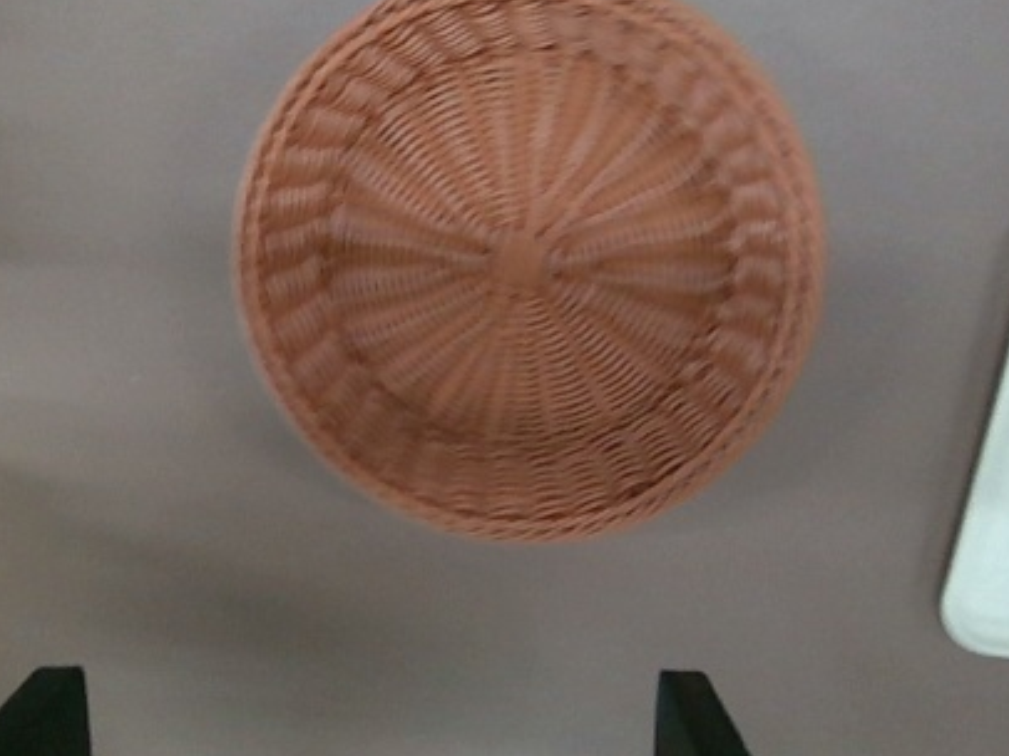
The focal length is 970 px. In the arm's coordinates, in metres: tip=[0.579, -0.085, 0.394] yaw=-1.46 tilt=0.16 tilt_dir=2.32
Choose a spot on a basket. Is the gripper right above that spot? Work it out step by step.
Basket: pixel (528, 247)
Where the gripper would land: (514, 292)
Offset right in the picture ≈ 0.008 m
Offset up in the picture ≈ 0.024 m
Picture right, in the arm's axes = (cos(yaw), sin(yaw)) = (cos(-1.46), sin(-1.46)) = (0.111, -0.994)
Picture up, in the arm's axes = (-sin(yaw), cos(yaw)) = (0.994, 0.111)
Move = offset right · picture right + offset up · picture up = 0.008 · (0.111, -0.994) + 0.024 · (0.994, 0.111) = (0.025, -0.005) m
Goal = tip + move = (0.579, -0.085) + (0.025, -0.005) = (0.604, -0.090) m
Distance to move = √(0.025² + (-0.005)²) = 0.025 m
Lined up (within 0.02 m)? 0.025 ≥ 0.02, so no
